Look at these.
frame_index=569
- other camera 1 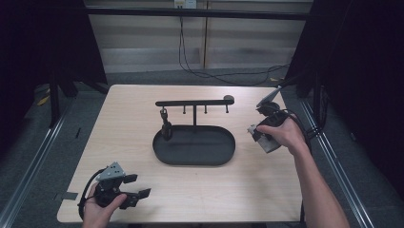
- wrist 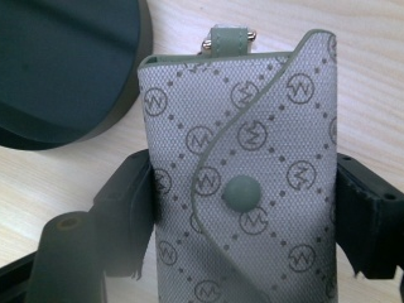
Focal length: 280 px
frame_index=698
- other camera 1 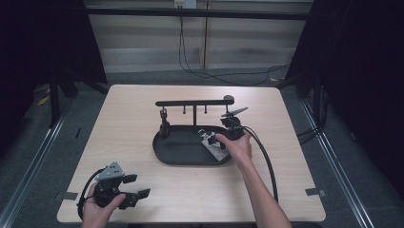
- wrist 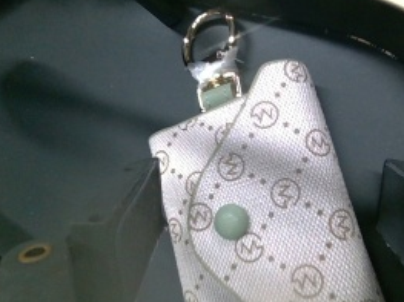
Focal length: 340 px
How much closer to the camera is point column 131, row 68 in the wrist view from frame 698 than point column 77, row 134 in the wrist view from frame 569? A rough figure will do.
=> 4 cm
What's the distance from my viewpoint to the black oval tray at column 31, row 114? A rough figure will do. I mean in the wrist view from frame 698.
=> 19 cm
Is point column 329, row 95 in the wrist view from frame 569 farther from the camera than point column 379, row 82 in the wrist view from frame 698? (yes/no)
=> no
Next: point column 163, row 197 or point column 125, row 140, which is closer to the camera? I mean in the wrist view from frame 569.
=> point column 163, row 197
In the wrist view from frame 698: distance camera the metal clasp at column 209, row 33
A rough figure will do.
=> 14 cm
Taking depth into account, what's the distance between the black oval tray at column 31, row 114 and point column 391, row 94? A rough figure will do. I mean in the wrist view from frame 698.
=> 17 cm
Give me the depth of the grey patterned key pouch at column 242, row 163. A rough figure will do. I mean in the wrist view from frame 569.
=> 8 cm
